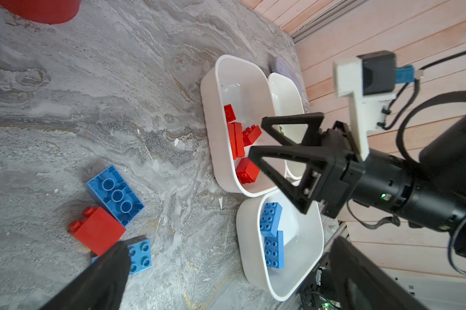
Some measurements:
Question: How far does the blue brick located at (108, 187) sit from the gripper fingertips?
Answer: 198 millimetres

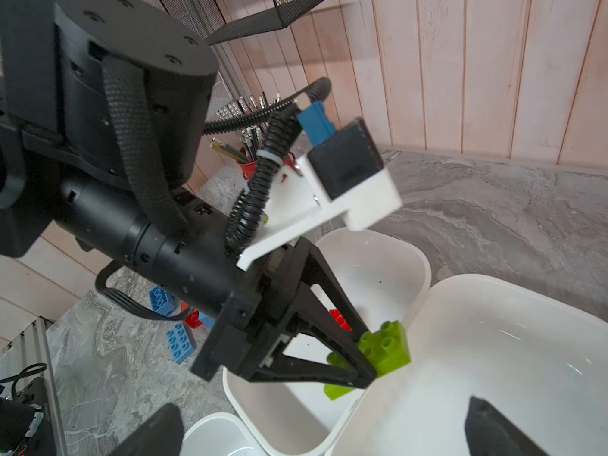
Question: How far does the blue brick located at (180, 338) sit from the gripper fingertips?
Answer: 433 millimetres

